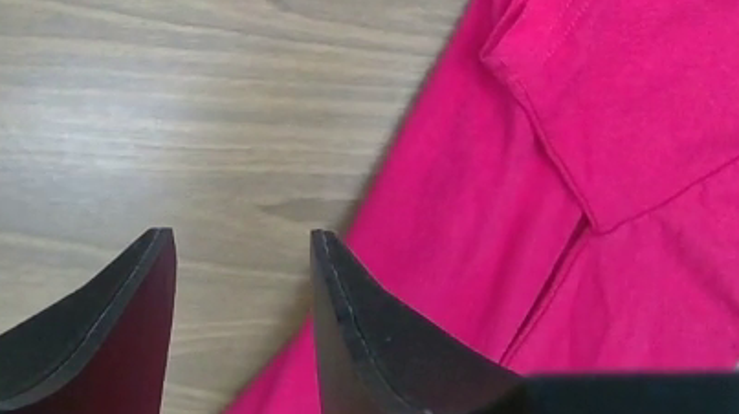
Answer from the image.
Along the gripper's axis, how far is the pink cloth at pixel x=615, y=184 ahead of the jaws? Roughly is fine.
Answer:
~4 in
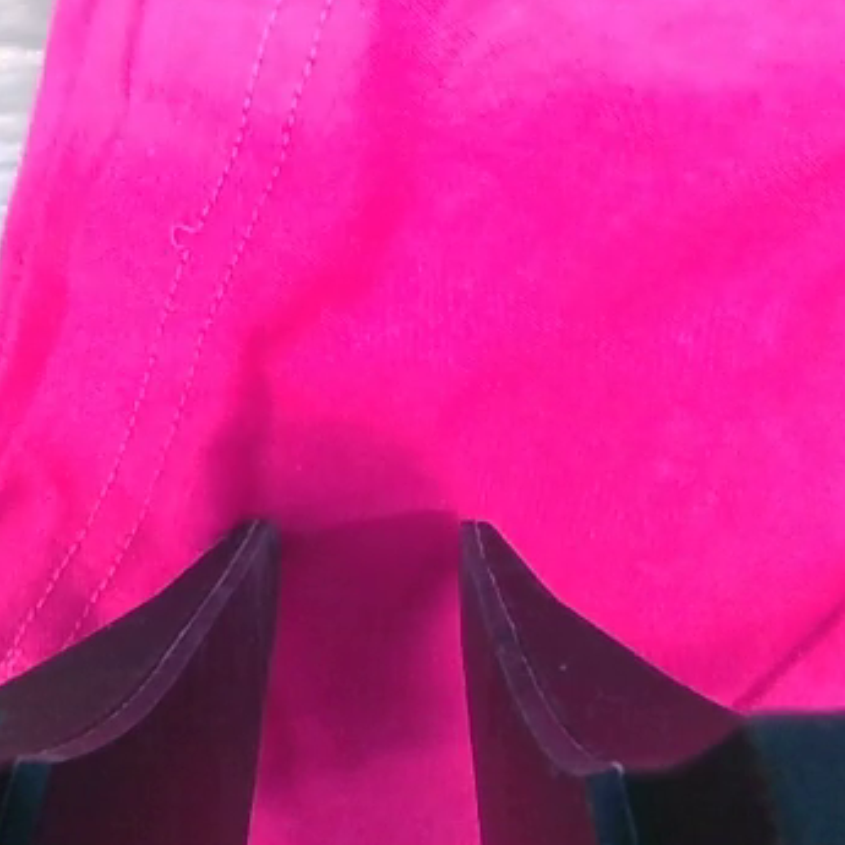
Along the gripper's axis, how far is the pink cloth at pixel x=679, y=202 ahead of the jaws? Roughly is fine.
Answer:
~2 in
